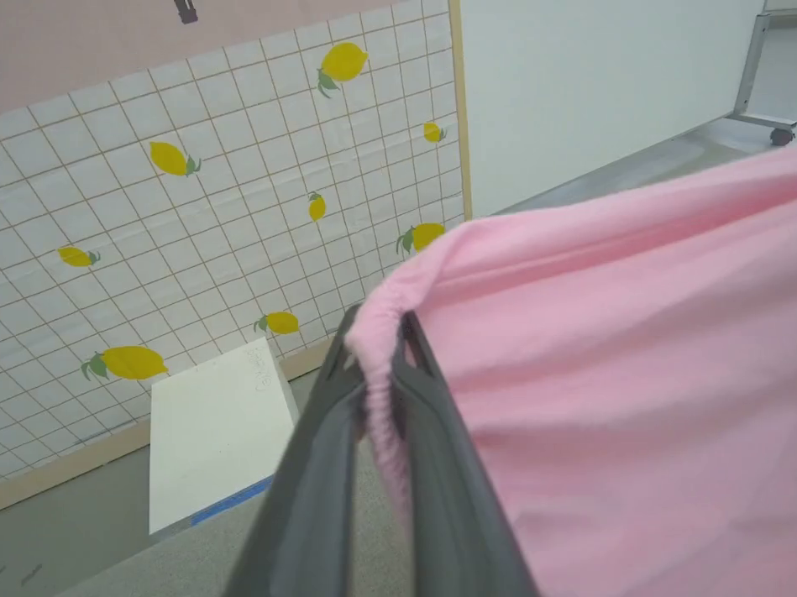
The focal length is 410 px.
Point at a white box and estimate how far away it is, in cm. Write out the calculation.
Location: (214, 428)
Edge pixels: (149, 463), (295, 403)
Size in the image = √((295 - 149)² + (463 - 403)²) = 158 px
Physical size ≈ 23.8 cm
Depth = focal length · physical size / size in the image = 410 · 23.8 / 158 = 61.8 cm
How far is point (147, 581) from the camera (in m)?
0.287
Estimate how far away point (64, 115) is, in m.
0.498
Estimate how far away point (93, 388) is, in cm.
70.3
